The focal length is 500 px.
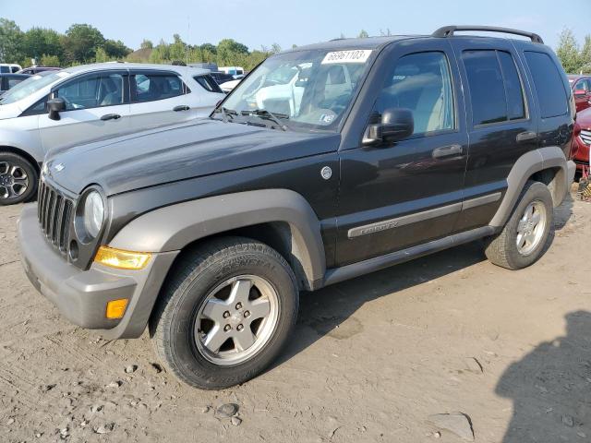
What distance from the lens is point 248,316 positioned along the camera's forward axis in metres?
2.85

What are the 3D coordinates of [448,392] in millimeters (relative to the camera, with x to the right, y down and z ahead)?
(873, 979, 2875)

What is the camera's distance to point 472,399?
282cm

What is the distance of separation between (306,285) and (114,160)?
134 centimetres

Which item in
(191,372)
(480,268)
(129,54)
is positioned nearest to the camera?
(191,372)

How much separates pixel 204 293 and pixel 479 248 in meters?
3.52

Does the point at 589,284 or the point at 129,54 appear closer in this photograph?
the point at 589,284

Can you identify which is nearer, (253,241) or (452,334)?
(253,241)

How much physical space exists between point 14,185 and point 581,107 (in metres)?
10.7

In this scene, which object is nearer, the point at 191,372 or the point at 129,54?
the point at 191,372

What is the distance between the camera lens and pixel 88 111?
6.64 meters

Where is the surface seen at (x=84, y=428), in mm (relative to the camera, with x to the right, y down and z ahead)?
(-1056, 1037, 2518)

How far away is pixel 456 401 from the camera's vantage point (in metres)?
2.80

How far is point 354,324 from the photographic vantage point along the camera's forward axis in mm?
3604

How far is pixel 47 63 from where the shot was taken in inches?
2036

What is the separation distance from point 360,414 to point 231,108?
245cm

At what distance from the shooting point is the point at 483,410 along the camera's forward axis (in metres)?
2.73

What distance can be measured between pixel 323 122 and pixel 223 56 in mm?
46829

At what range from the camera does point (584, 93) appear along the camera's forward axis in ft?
37.3

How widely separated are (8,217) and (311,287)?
14.6ft

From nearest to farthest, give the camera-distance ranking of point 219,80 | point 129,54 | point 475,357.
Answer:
point 475,357 < point 219,80 < point 129,54

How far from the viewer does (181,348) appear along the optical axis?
2.62 m

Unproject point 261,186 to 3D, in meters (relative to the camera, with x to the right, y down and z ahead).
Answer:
(-0.19, -0.19, 2.77)
